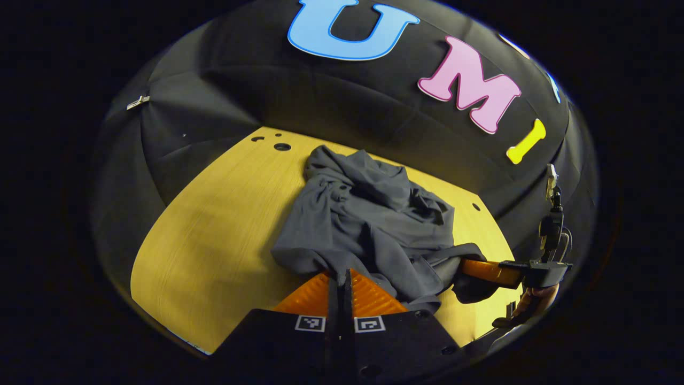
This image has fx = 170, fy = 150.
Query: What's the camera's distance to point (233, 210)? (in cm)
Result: 26.2 centimeters
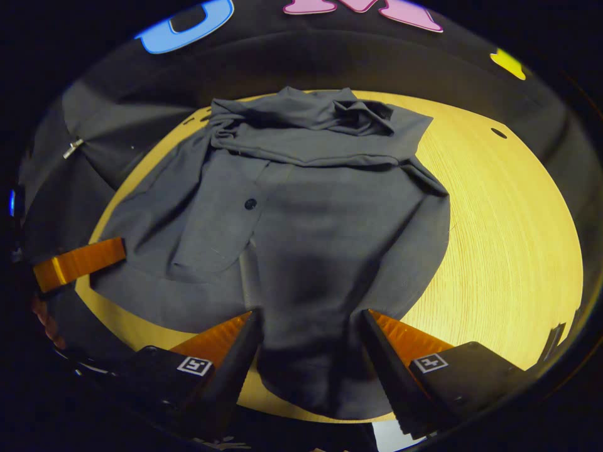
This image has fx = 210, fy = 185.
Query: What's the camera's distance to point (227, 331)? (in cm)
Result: 10.4 centimeters
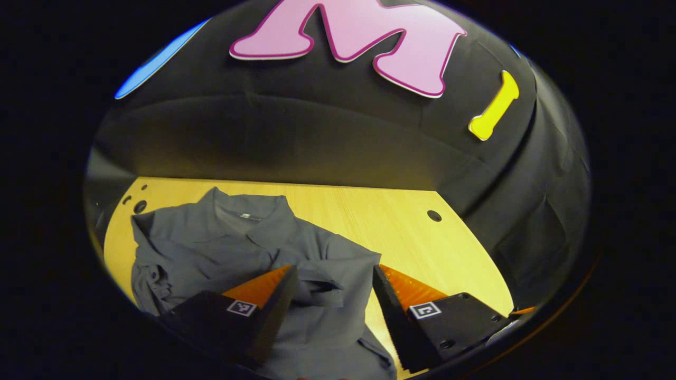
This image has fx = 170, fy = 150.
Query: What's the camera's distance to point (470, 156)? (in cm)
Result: 39.3 centimeters
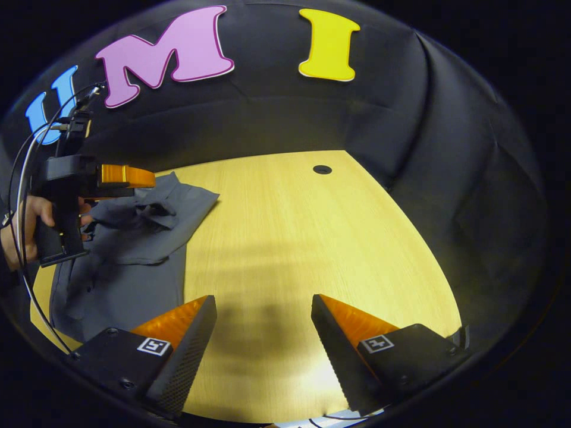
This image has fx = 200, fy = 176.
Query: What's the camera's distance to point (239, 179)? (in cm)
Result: 50.6 centimeters
